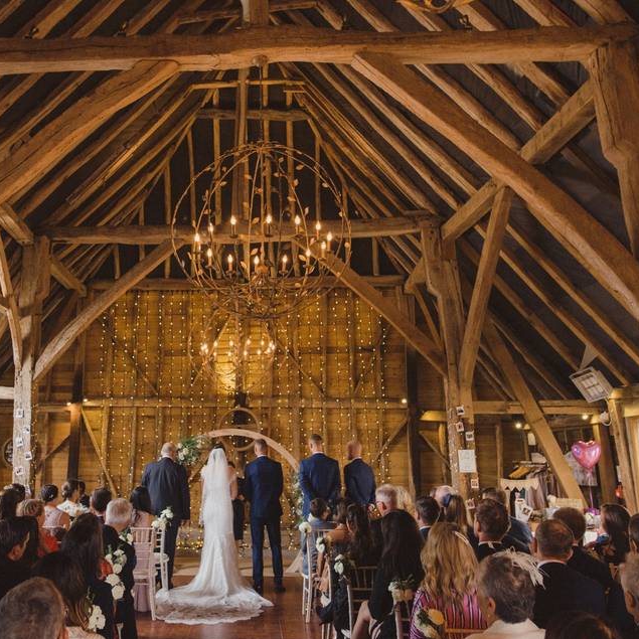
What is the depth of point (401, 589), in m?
3.336
